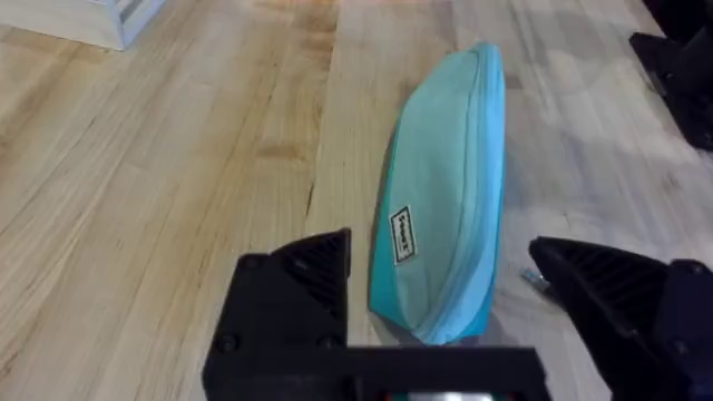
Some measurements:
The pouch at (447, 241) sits 8.4 inches from the camera.
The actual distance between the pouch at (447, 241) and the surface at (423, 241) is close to 0.8 inches.
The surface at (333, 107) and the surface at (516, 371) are 12.0 inches apart.
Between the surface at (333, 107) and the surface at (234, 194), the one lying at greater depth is the surface at (333, 107).
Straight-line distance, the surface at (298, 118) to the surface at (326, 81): 2.3 inches.
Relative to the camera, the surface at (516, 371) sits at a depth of 3.5 inches.
